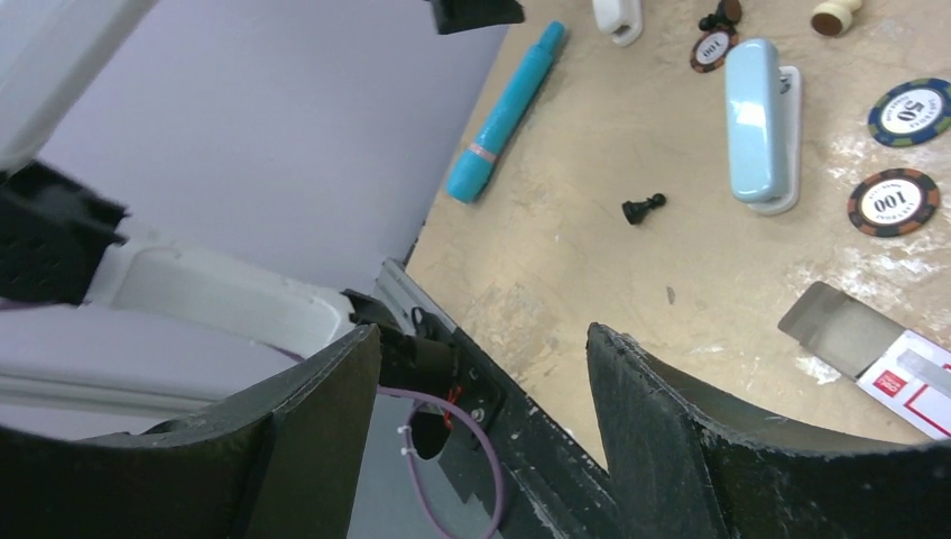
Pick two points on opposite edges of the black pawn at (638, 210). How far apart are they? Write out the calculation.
Physical size ≈ 3.2 cm
Opposite edges: (625, 214), (664, 204)
Size in the image = √((664 − 625)² + (214 − 204)²) = 40 px
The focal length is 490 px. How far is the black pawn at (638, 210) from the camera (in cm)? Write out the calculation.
Distance = focal length × physical size / size in the image = 490 × 3.2 / 40 = 39.2 cm
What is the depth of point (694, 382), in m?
0.10
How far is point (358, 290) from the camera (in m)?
0.79
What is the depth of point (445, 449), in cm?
52.4
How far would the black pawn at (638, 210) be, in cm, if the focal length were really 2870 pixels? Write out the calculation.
Distance = focal length × physical size / size in the image = 2870 × 3.2 / 40 = 229.6 cm
